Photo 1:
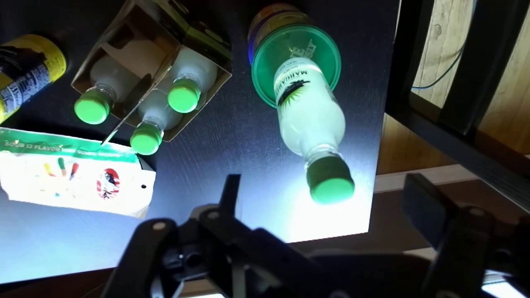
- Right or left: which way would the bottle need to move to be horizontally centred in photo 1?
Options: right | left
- right
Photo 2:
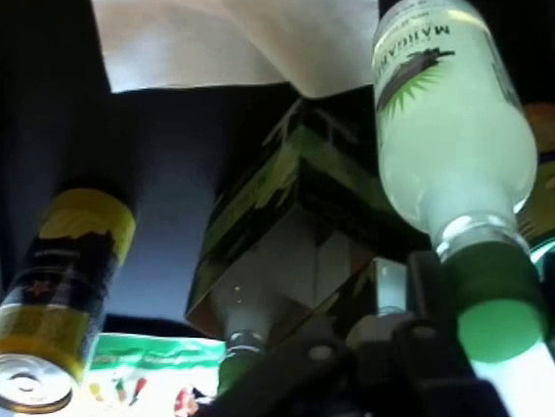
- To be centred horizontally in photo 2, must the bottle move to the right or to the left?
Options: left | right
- left
